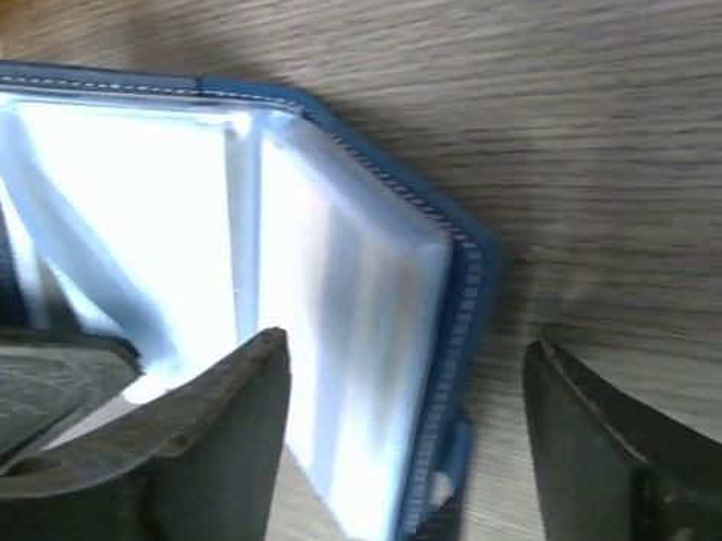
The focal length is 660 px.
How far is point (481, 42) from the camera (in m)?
0.131
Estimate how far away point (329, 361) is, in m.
0.152
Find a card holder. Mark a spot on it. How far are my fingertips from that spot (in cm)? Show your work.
Where the fingertips would meet: pixel (406, 344), depth ≈ 14.9 cm
Card holder: pixel (198, 217), depth ≈ 15.8 cm
Forward = object depth - fingertip depth = 15.8 - 14.9 = 0.9 cm
Right of the fingertips ≈ -5.0 cm
Down from the fingertips ≈ -2.9 cm
Distance = √(forward² + right² + down²) = √(0.9² + (-5.0)² + (-2.9)²) = 5.8 cm
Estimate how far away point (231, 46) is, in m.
0.171
